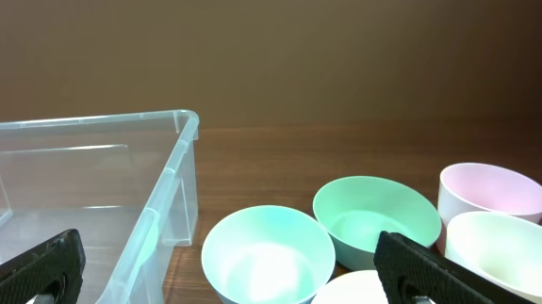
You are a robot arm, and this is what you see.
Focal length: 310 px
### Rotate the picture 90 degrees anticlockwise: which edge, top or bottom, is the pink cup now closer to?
top

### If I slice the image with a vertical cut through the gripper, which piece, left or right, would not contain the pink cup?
left

